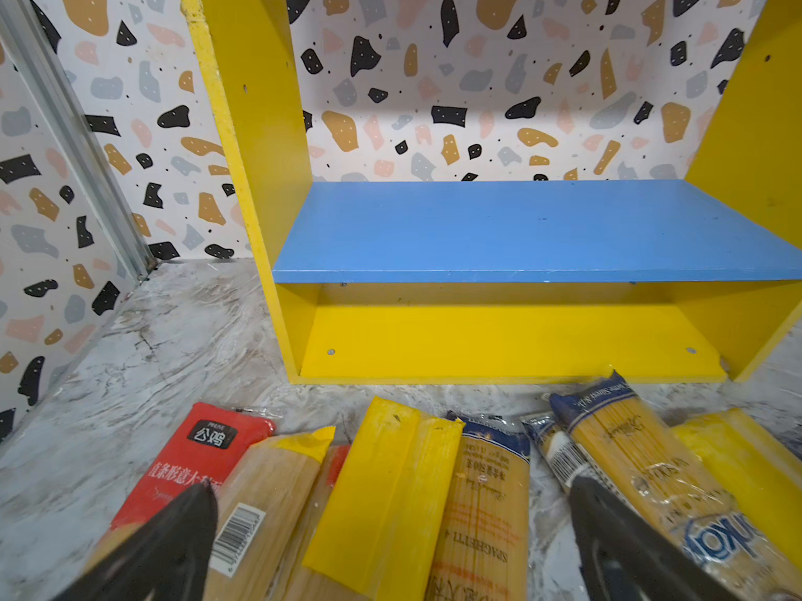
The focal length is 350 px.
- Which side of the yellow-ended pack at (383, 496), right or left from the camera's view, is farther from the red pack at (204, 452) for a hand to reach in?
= right
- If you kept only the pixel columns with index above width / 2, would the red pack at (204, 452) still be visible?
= no
